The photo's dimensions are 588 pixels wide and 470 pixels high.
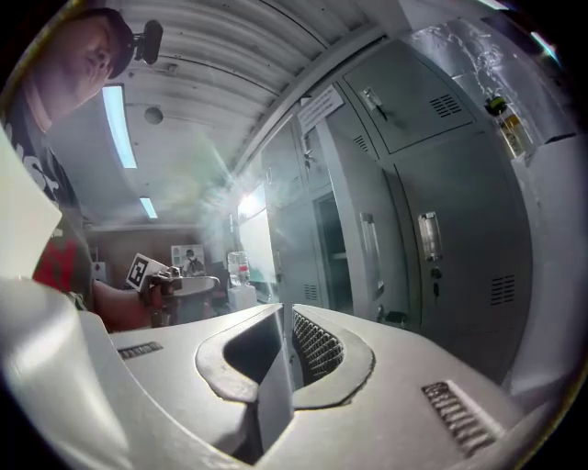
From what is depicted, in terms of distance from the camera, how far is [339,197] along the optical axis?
158mm

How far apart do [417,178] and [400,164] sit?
2.28 inches

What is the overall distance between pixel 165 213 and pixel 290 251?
418.0 cm

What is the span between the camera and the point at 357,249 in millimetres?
143

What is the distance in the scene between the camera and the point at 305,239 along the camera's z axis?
1.791 ft

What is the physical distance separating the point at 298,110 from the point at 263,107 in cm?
127.2

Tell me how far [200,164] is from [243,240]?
66.24 inches

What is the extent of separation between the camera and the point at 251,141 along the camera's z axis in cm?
164.4

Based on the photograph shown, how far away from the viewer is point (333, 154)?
0.158m

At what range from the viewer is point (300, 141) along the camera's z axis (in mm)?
542

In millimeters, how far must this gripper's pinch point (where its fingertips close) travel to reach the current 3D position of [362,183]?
186

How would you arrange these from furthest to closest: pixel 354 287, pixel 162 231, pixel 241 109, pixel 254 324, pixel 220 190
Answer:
pixel 162 231, pixel 220 190, pixel 241 109, pixel 354 287, pixel 254 324

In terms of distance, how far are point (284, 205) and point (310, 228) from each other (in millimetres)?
193

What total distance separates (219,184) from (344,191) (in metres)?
3.087

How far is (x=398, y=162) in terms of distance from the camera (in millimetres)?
283

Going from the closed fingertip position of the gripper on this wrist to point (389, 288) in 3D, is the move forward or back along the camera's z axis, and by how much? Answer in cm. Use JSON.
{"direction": "forward", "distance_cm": 7.6}

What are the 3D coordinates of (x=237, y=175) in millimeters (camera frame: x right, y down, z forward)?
(-964, -1049, 2253)

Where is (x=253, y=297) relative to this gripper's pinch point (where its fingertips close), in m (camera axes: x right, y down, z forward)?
(-0.485, 0.739, 1.527)

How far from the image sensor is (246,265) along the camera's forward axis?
172.8cm

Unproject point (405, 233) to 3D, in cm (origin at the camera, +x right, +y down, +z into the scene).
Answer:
(27.8, -0.4, 28.7)

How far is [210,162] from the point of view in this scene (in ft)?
6.683

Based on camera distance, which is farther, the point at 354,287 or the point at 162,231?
the point at 162,231

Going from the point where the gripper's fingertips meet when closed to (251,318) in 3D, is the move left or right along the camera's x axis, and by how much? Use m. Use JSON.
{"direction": "left", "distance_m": 0.020}

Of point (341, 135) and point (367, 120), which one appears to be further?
point (367, 120)

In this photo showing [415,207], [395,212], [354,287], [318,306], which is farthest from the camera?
[318,306]

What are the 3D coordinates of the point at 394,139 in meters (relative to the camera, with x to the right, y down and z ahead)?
(0.275, -0.258, 0.279)
